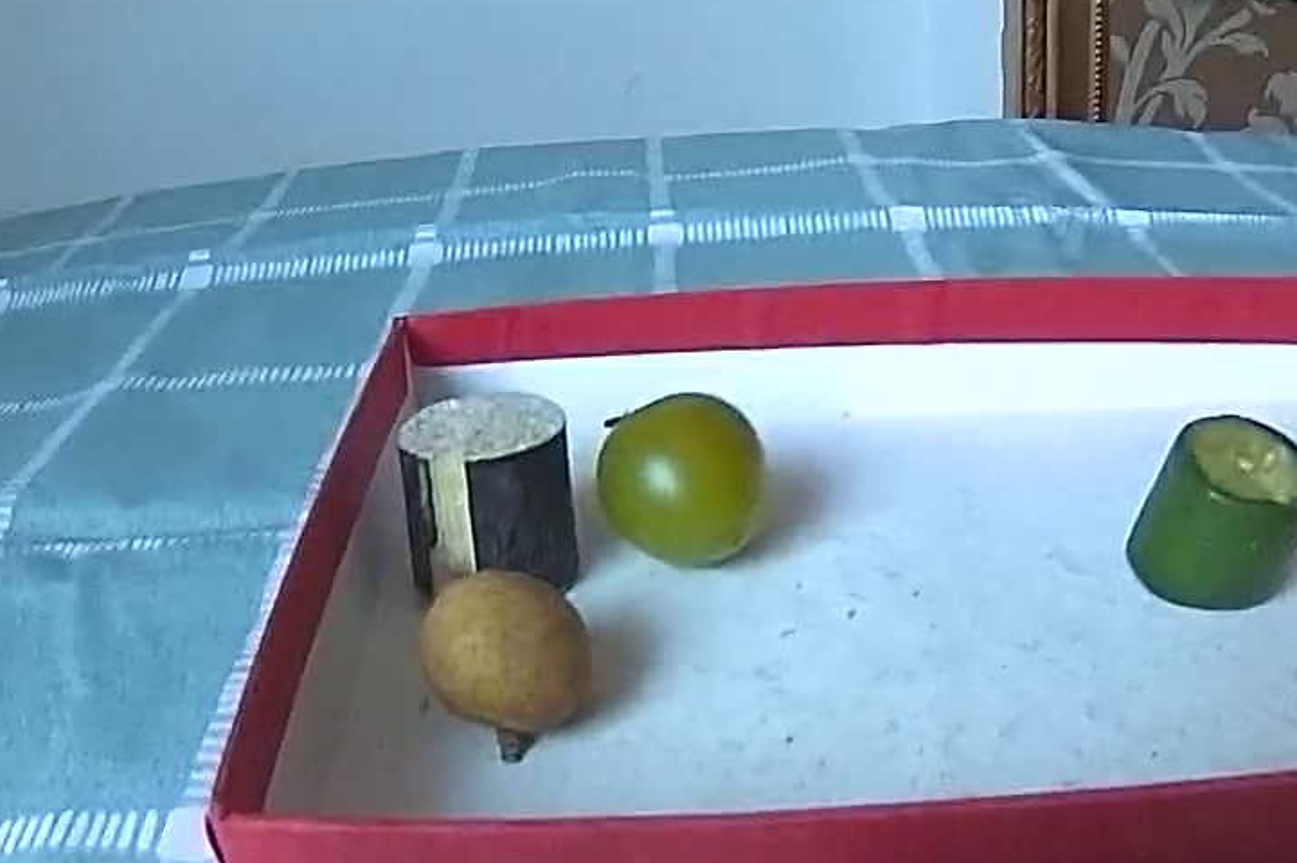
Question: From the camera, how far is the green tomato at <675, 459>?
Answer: It's 255 mm away.

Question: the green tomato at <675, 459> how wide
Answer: 32 mm wide.

